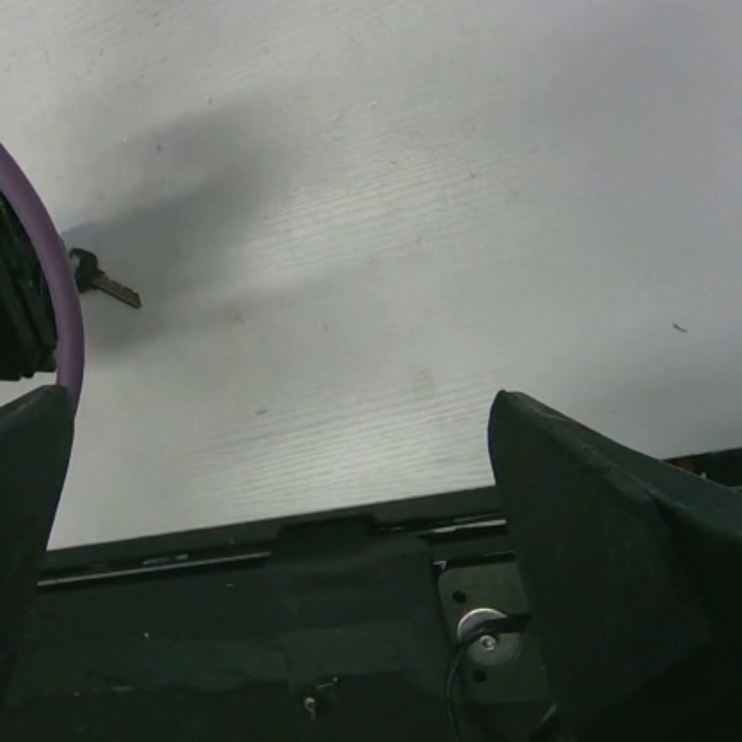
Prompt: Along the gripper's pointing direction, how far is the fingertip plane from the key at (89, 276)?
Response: Ignoring sideways offset, the key at (89, 276) is ahead of the fingertips along the gripper's pointing direction by 18.5 cm.

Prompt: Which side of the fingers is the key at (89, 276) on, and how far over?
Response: I need to move sideways to line up with the key at (89, 276), and the move is 11.0 cm to the left.

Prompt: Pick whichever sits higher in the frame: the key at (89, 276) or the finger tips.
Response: In the frame, the key at (89, 276) appears higher than the finger tips.

